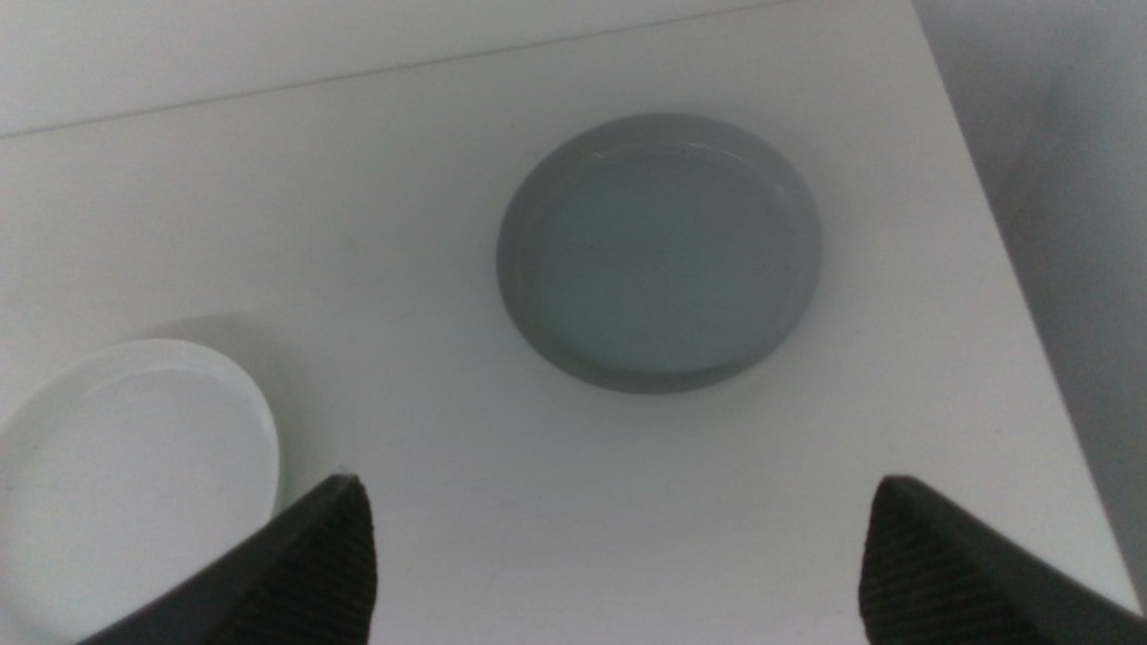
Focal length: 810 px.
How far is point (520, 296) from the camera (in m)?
0.481
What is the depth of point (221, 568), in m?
0.088
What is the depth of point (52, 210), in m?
0.560
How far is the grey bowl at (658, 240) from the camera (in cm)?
47.7
